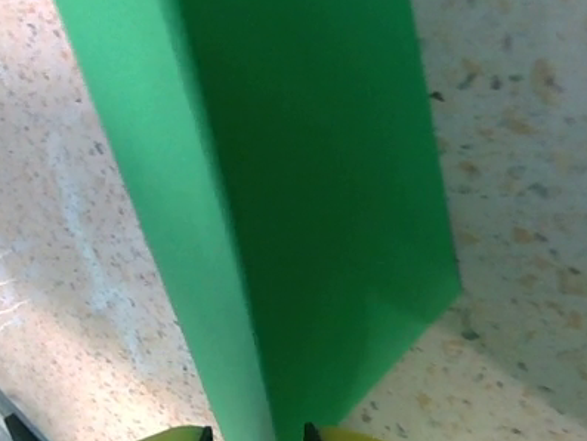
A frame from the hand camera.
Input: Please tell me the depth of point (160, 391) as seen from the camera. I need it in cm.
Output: 22.5
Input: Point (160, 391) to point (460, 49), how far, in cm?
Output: 18.4
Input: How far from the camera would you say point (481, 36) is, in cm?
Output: 8.4
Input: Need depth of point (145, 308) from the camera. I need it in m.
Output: 0.205
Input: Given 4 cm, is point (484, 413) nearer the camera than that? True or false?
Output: false
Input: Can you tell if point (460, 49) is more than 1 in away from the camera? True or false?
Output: true
